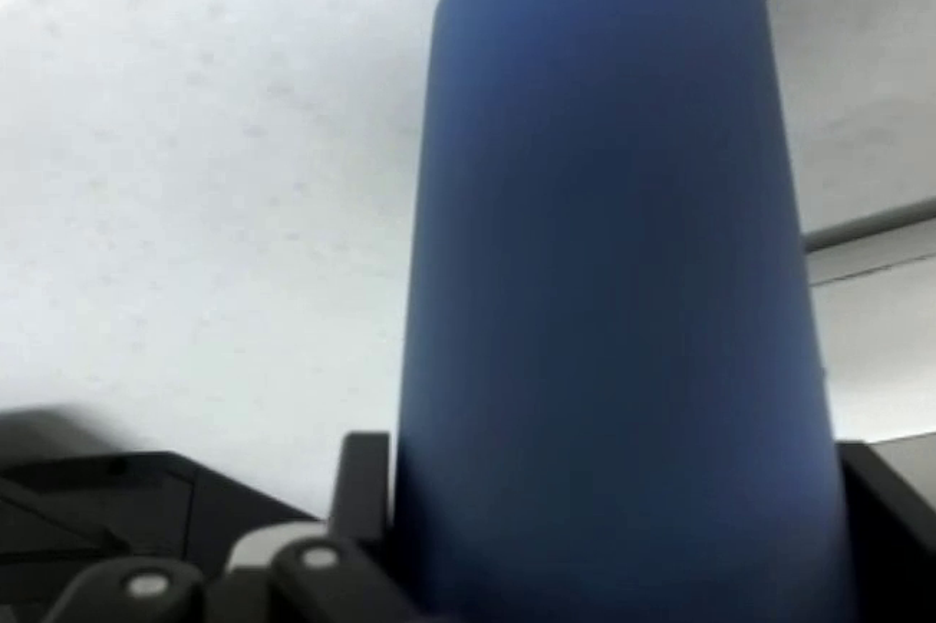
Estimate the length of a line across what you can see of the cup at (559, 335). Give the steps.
True span: about 5.6 cm
Edges: (403, 359), (809, 299)
Span in the image = sqrt((809 - 403)^2 + (359 - 299)^2) = 410 px
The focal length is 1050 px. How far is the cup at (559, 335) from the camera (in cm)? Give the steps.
Depth = focal length * true span / span in the image = 1050 * 5.6 / 410 = 14.3 cm
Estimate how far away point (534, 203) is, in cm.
14.2
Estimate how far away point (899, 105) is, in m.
0.213
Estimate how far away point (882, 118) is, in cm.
21.7
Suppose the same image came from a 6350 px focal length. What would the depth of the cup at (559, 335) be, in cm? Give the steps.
Depth = focal length * true span / span in the image = 6350 * 5.6 / 410 = 86.7 cm
